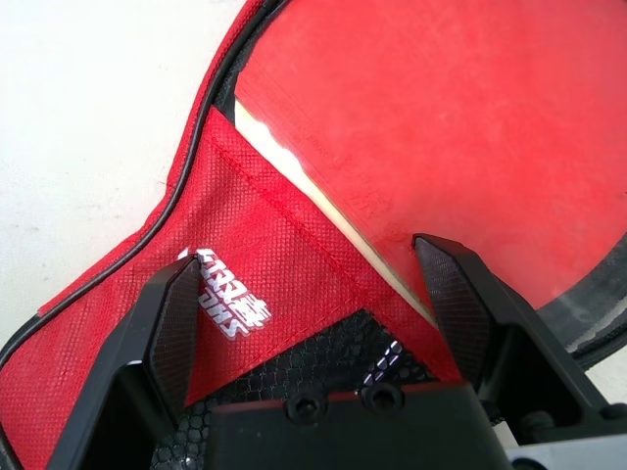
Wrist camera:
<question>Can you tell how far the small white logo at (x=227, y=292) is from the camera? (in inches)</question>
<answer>Roughly 5.7 in.</answer>
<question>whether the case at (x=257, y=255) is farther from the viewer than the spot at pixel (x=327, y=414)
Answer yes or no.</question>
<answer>Yes.</answer>
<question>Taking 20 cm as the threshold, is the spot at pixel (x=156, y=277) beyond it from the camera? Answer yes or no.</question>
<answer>No.</answer>
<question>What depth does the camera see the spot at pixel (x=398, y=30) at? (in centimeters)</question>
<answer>Roughly 15.2 cm.</answer>
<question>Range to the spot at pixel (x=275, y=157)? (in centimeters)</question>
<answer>Roughly 15.2 cm.</answer>
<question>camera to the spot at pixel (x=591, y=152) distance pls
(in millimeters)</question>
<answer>Roughly 146 mm.</answer>
